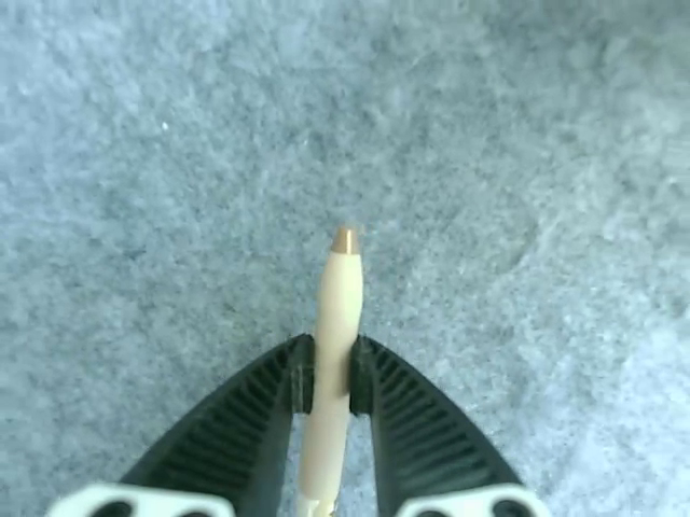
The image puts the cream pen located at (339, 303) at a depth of twelve centimetres.
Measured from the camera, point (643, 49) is twelve centimetres away.
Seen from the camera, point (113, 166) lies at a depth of thirteen centimetres.
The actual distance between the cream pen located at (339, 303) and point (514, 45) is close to eight centimetres.
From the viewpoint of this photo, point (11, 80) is twelve centimetres away.
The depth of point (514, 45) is twelve centimetres.
